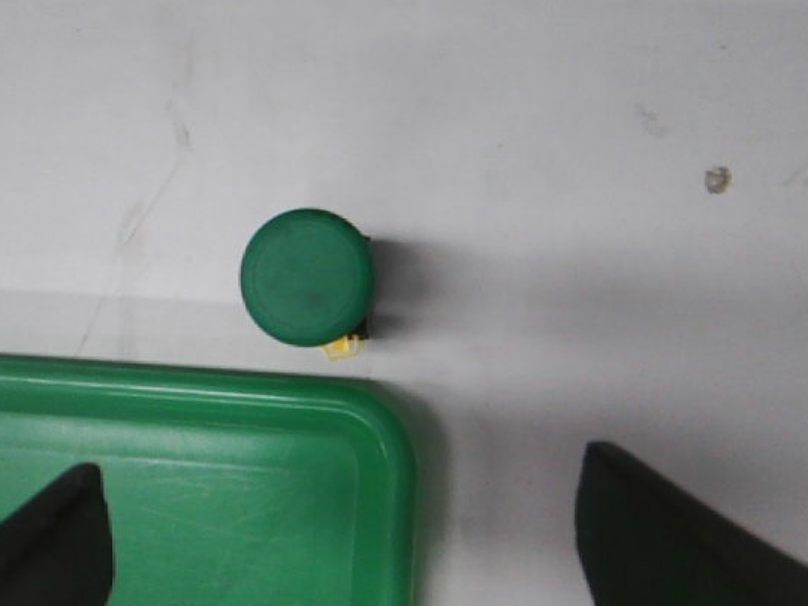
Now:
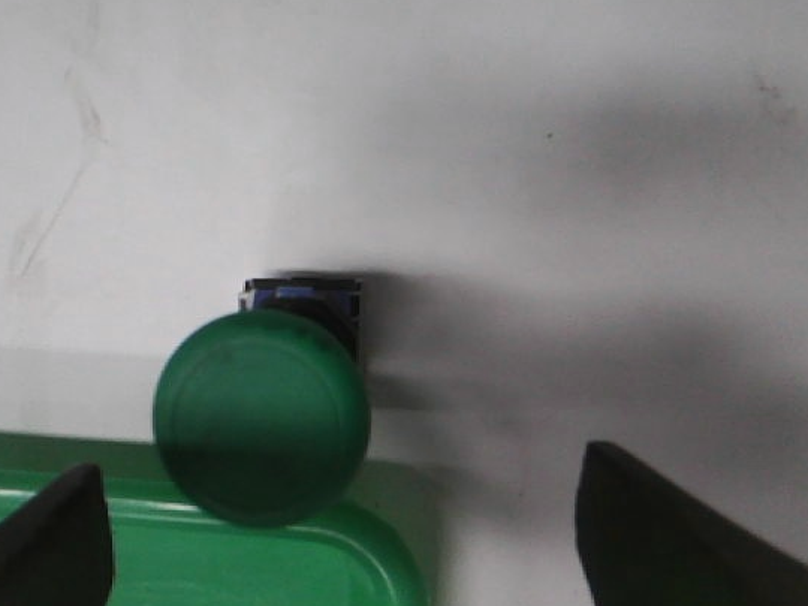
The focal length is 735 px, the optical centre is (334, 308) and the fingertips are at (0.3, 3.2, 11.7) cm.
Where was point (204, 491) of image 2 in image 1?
[271, 316]
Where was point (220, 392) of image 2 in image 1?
[284, 255]
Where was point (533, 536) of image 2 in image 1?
[498, 438]
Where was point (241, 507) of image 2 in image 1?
[293, 327]
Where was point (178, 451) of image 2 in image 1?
[256, 292]
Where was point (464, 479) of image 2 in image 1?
[446, 393]
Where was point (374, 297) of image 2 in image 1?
[381, 256]
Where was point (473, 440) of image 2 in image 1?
[453, 363]
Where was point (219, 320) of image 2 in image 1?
[284, 213]
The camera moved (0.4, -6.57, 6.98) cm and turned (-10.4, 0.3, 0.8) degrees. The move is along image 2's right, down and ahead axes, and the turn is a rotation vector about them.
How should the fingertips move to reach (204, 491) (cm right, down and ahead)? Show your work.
Same point in image 1: (271, 316)
Lens distortion: small
Without the rotation = (271, 316) rotated by (10.4, -0.3, -0.8) degrees = (265, 182)
Shift in y = 182 - 491 = -309 px
Pixels from centre = 182 - 308 = -126 px
Depth = (focal length * move down - pixels from centre * move ahead) / shift = (735 * (-6.57) - (-126) * 6.98) / (-309) = (-4828.95 - (-879.48)) / (-309) = -3949.47 / (-309) = 12.8 cm
Right of the camera = (x - centre x) * depth / focal length = (204 - 334) * 12.8 / 735 = -2.3 cm
Down from the camera = (y - centre y) * depth / focal length = (491 - 308) * 12.8 / 735 = 3.2 cm
Offset = (right, down, depth) - fingertips = (-2.3, 3.2, 12.8) - (0.3, 3.2, 11.7) = (-2.6, 0.0, 1.1) cm
Would the fingertips close on that exact spot? maybe
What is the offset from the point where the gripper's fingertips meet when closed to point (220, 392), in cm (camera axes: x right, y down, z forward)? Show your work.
Same point in image 1: (284, 255)
Lens distortion: small
Without the rotation = (284, 255) rotated by (10.4, -0.3, -0.8) degrees = (277, 118)
Shift in y = 118 - 392 = -274 px
Pixels from centre = 118 - 308 = -190 px
Depth = (focal length * move down - pixels from centre * move ahead) / shift = (735 * (-6.57) - (-190) * 6.98) / (-274) = (-4828.95 - (-1326.2)) / (-274) = -3502.75 / (-274) = 12.8 cm
Right of the camera = (x - centre x) * depth / focal length = (220 - 334) * 12.8 / 735 = -2.0 cm
Down from the camera = (y - centre y) * depth / focal length = (392 - 308) * 12.8 / 735 = 1.5 cm
Offset = (right, down, depth) - fingertips = (-2.0, 1.5, 12.8) - (0.3, 3.2, 11.7) = (-2.3, -1.7, 1.1) cm
Would the fingertips close on that exact spot? no
